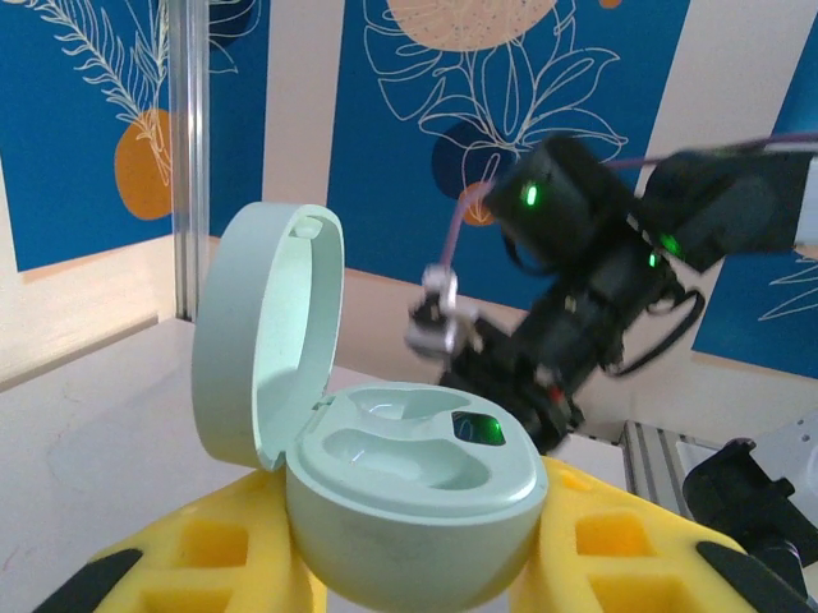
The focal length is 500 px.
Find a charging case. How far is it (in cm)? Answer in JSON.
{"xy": [453, 517], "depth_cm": 6.3}
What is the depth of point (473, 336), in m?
0.348
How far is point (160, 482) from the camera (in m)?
0.482
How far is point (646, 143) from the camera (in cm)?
60.7
